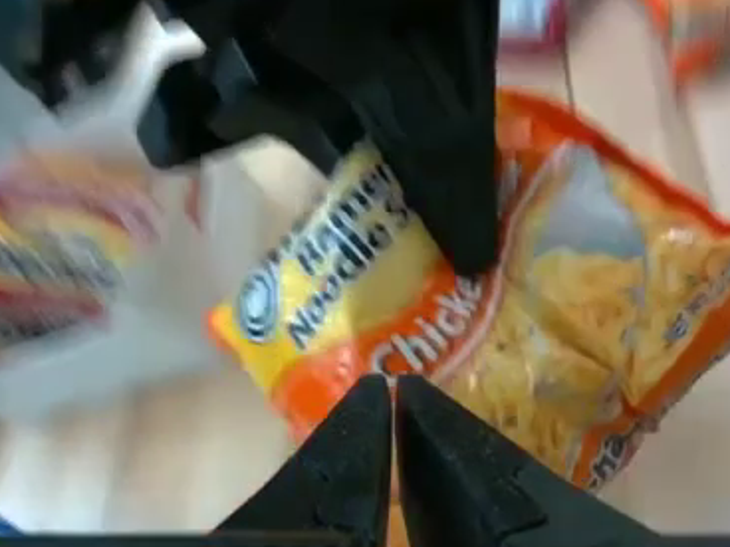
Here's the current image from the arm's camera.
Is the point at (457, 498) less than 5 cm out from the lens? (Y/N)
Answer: N.
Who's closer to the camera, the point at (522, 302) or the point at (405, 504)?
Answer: The point at (405, 504).
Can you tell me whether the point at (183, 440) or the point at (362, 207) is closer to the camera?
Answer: The point at (362, 207).
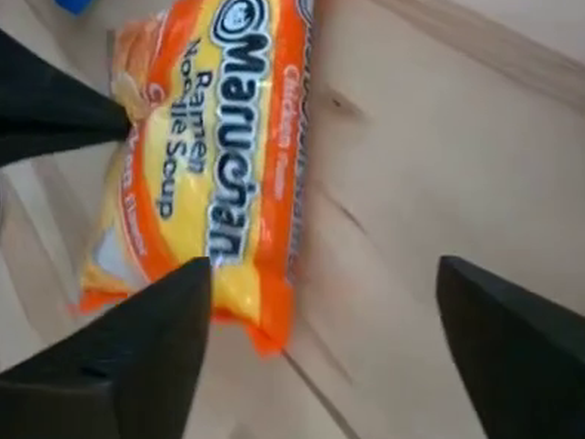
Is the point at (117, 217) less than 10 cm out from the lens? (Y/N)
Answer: N.
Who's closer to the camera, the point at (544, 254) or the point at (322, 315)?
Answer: The point at (544, 254).
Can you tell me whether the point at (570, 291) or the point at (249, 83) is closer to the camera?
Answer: The point at (570, 291).
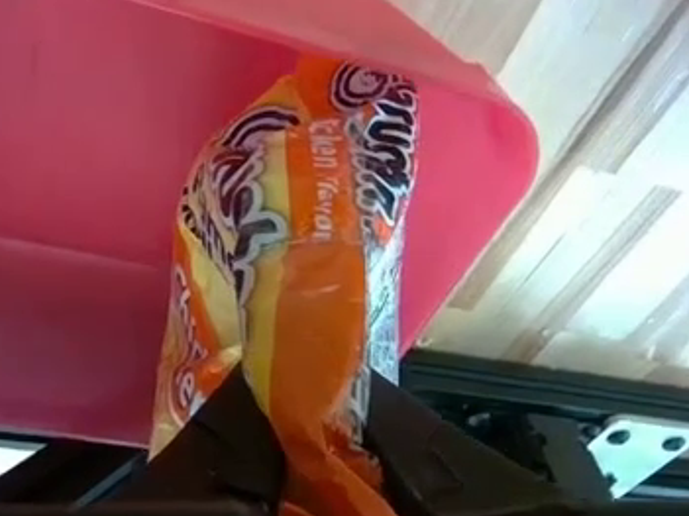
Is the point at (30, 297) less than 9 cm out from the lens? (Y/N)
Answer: N.
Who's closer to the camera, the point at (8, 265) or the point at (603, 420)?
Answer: The point at (8, 265).
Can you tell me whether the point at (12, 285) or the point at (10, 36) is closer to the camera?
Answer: The point at (10, 36).
